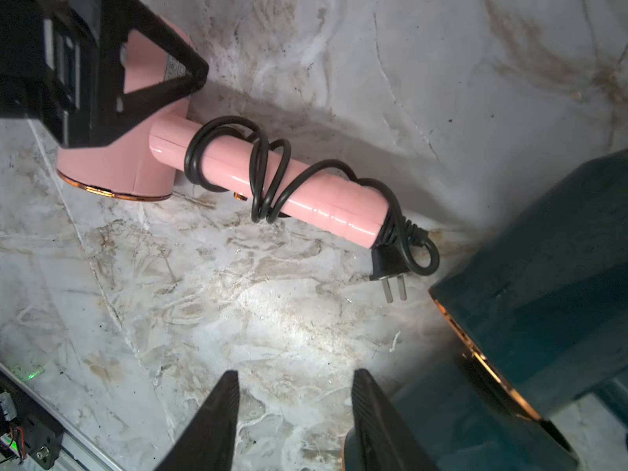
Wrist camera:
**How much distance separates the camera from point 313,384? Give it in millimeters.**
It's roughly 230 millimeters from the lens.

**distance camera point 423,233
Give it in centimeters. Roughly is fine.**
17 centimeters or so.

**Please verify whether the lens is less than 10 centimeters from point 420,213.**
no

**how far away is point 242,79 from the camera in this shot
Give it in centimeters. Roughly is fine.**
20 centimeters from the camera.

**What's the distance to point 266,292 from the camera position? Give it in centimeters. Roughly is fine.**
Its depth is about 23 centimeters.

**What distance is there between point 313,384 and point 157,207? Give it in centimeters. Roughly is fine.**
roughly 21 centimeters

